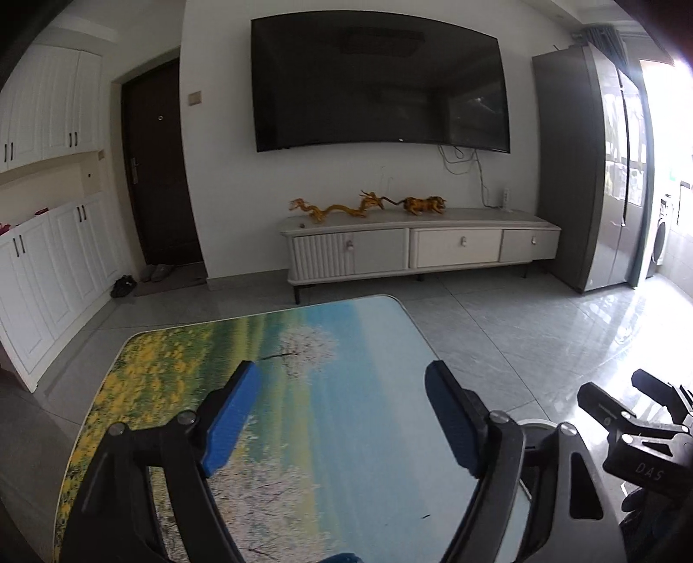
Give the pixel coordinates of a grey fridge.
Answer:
(585, 173)

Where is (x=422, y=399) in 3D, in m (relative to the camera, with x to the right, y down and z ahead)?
(0.099, 0.133, 0.301)

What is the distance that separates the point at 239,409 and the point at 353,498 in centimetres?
19.4

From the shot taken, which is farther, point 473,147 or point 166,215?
point 166,215

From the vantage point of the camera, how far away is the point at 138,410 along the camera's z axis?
0.915 feet

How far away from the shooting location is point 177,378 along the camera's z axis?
34.4cm

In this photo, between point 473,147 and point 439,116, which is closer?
point 439,116

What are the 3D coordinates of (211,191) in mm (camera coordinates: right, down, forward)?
(-775, -593, 1353)

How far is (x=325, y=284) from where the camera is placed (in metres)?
1.587

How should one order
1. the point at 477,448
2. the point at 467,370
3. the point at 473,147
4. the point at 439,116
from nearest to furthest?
the point at 477,448
the point at 467,370
the point at 439,116
the point at 473,147

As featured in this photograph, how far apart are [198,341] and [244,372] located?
0.399 m

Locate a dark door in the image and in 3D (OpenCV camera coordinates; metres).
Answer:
(155, 173), at (-1.630, -1.033, 1.718)

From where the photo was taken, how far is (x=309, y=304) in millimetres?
1412

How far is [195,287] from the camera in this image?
5.617 ft

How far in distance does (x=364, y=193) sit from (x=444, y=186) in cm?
54.4

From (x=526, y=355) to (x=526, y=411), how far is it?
0.314m

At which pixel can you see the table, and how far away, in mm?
(355, 338), 419 mm

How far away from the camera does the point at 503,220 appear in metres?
1.327

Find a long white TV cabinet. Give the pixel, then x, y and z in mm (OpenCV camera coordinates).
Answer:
[416, 247], at (382, -234, 1345)

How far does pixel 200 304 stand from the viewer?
1499 millimetres

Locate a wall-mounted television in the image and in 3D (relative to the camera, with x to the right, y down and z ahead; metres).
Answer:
(377,87), at (0.183, -1.102, 1.110)

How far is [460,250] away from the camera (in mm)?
1374
